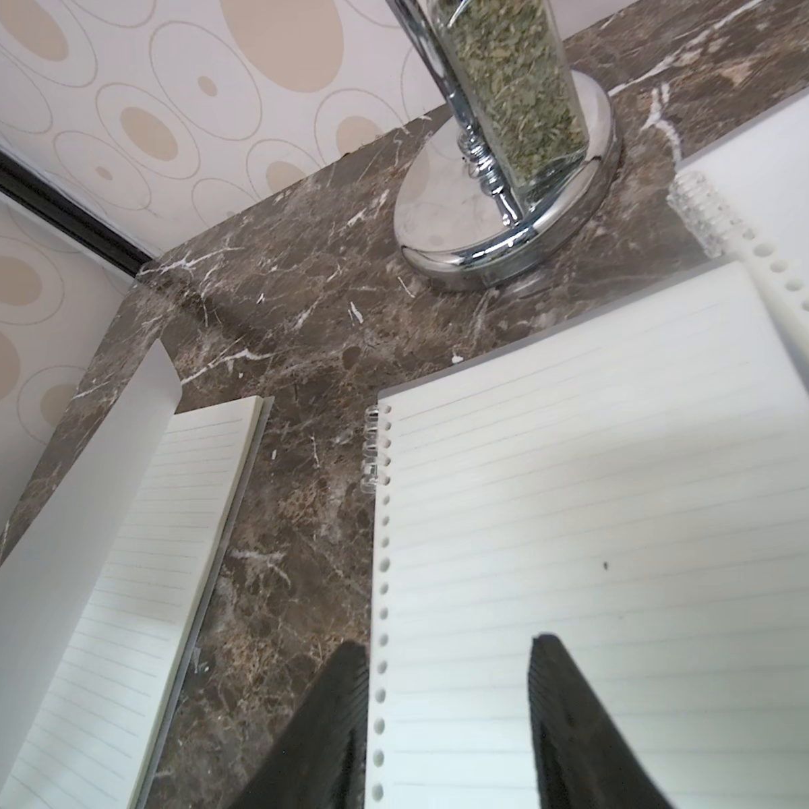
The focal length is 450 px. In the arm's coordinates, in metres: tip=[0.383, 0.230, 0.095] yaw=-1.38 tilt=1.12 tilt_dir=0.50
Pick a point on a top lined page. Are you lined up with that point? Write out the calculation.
Top lined page: pixel (618, 498)
Going straight down, the gripper lands at: (571, 678)
Offset right in the image ≈ 0.027 m
Offset up in the image ≈ 0.054 m
Image right, in the arm's axes = (cos(yaw), sin(yaw)) = (cos(-1.38), sin(-1.38)) = (0.190, -0.982)
Image up, in the arm's axes = (-sin(yaw), cos(yaw)) = (0.982, 0.190)
Move = offset right × image right + offset up × image up = 0.027 × (0.190, -0.982) + 0.054 × (0.982, 0.190) = (0.058, -0.016) m
Goal = tip + move = (0.383, 0.230) + (0.058, -0.016) = (0.441, 0.214) m
Length of the move = √(0.058² + (-0.016)²) = 0.060 m
Lined up (within 0.02 m)? 0.060 ≥ 0.02, so no
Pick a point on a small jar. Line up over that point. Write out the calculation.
Small jar: pixel (501, 43)
Going straight down, the gripper lands at: (571, 678)
Offset right in the image ≈ 0.030 m (as if seen from straight overhead; perspective puts the point's pixel left of the landing spot)
Offset up in the image ≈ 0.204 m
Image right, in the arm's axes = (cos(yaw), sin(yaw)) = (cos(-1.38), sin(-1.38)) = (0.190, -0.982)
Image up, in the arm's axes = (-sin(yaw), cos(yaw)) = (0.982, 0.190)
Move = offset right × image right + offset up × image up = 0.030 × (0.190, -0.982) + 0.204 × (0.982, 0.190) = (0.206, 0.009) m
Goal = tip + move = (0.383, 0.230) + (0.206, 0.009) = (0.589, 0.239) m
Length of the move = √(0.206² + 0.009²) = 0.206 m
Lined up before the move (within 0.02 m)? 0.206 ≥ 0.02, so no
